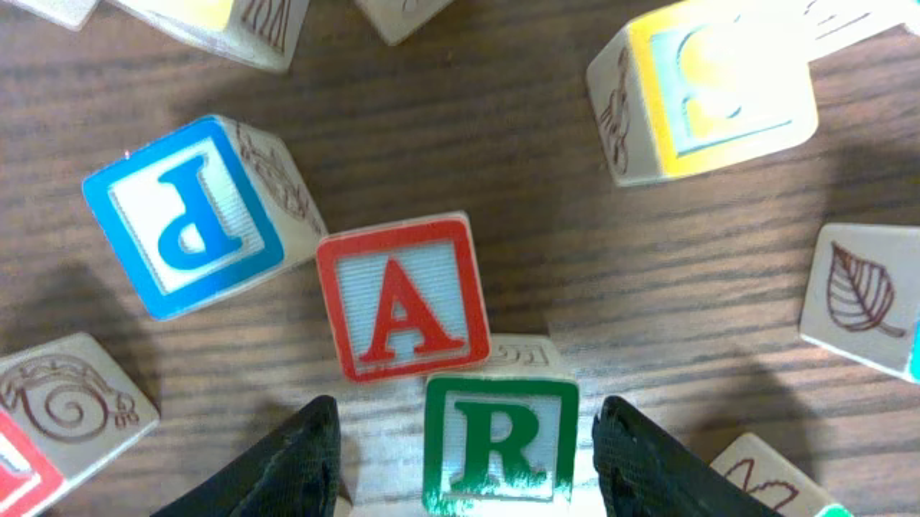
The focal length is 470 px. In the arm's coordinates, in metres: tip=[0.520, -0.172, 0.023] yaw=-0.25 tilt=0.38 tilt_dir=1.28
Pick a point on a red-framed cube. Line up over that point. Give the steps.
Red-framed cube: at (397, 267)
Where the gripper would land: (459, 423)
Error right in the picture ~ -0.012 m
Error up in the picture ~ 0.032 m
Picture right, in the arm's axes = (cos(yaw), sin(yaw)) = (cos(-0.25), sin(-0.25)) = (0.969, -0.247)
Picture up, in the arm's axes = (-sin(yaw), cos(yaw)) = (0.247, 0.969)
Move = error right * picture right + error up * picture up = -0.012 * (0.969, -0.247) + 0.032 * (0.247, 0.969) = (-0.004, 0.034) m
Goal = tip + move = (0.520, -0.172) + (-0.004, 0.034) = (0.516, -0.138) m
Length of the move = sqrt((-0.004)**2 + 0.034**2) = 0.034 m
Lined up before moving (within 0.02 m)? 0.034 >= 0.02, so no
